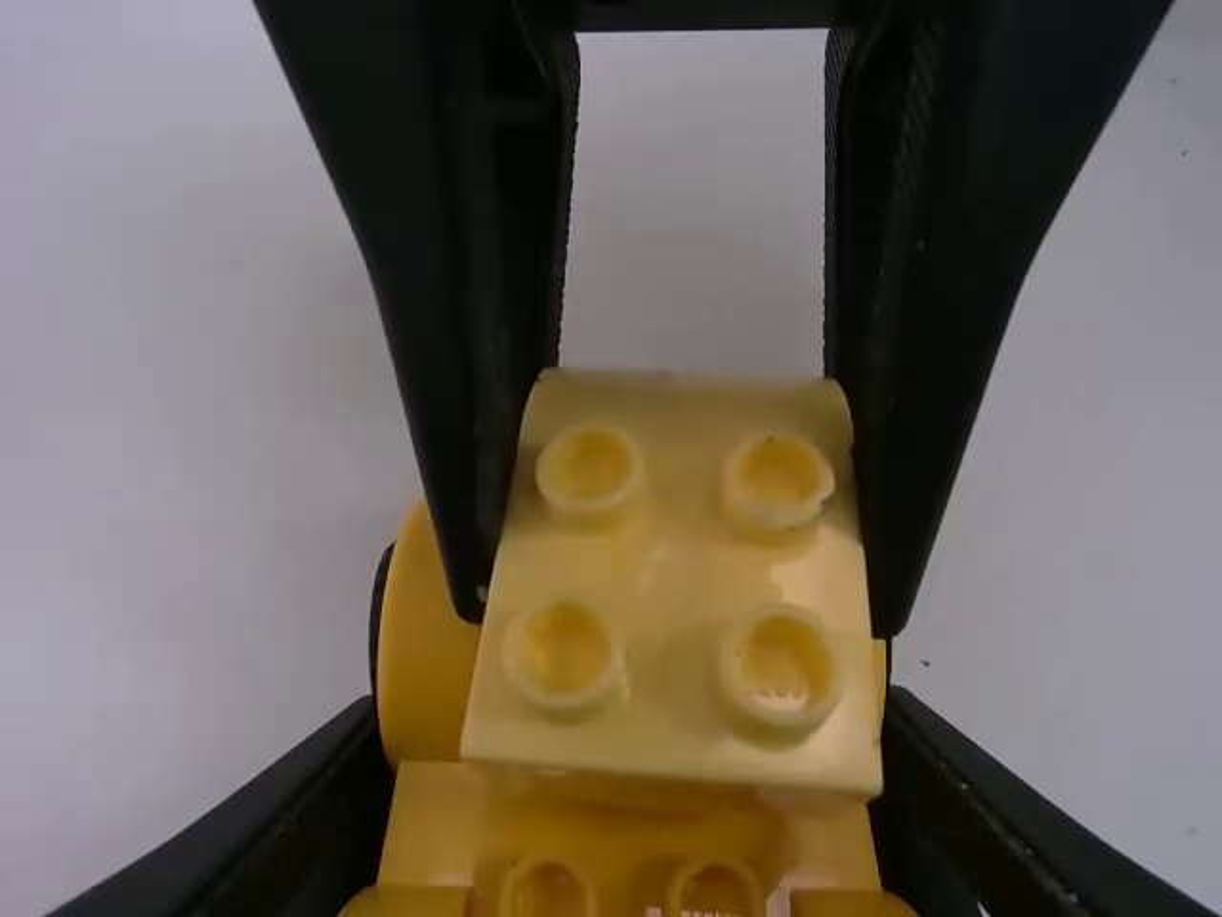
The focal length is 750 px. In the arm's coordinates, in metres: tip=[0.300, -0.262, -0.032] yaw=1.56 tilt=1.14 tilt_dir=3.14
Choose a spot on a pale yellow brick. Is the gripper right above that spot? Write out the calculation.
Pale yellow brick: at (669, 575)
Going straight down, the gripper lands at: (631, 736)
Offset right in the image ≈ 0.004 m
Offset up in the image ≈ 0.000 m
Image right, in the arm's axes = (cos(yaw), sin(yaw)) = (cos(1.56), sin(1.56)) = (0.011, 1.000)
Image up, in the arm's axes = (-sin(yaw), cos(yaw)) = (-1.000, 0.011)
Move = offset right × image right + offset up × image up = 0.004 × (0.011, 1.000) + 0.000 × (-1.000, 0.011) = (0.000, 0.004) m
Goal = tip + move = (0.300, -0.262) + (0.000, 0.004) = (0.300, -0.258) m
Distance to move = √(0.000² + 0.004²) = 0.004 m
Lined up (within 0.02 m)? 0.004 < 0.02, so yes
